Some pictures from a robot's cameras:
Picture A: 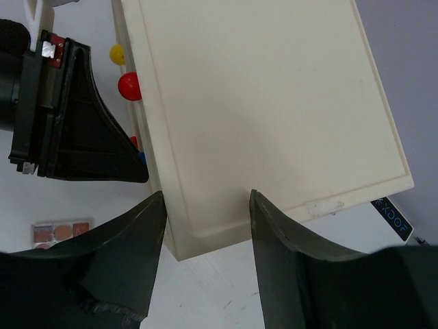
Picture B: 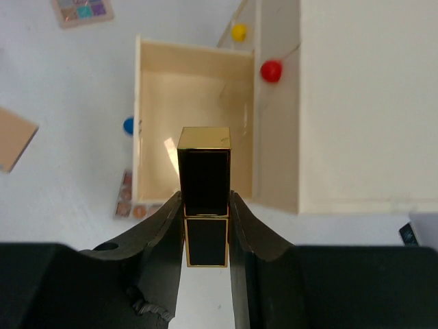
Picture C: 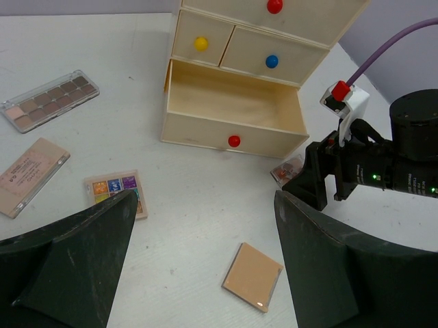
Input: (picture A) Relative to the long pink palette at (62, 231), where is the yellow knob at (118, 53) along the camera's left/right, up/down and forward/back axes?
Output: 9.4 centimetres right, 18.8 centimetres up and 6.6 centimetres back
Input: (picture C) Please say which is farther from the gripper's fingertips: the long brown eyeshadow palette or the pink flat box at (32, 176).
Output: the long brown eyeshadow palette
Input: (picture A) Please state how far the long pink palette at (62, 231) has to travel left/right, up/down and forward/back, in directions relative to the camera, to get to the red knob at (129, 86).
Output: 13.3 centimetres right, 13.1 centimetres up and 15.0 centimetres back
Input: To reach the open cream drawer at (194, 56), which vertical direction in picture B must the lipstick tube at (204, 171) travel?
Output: up
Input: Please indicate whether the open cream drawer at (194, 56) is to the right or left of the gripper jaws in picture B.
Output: left
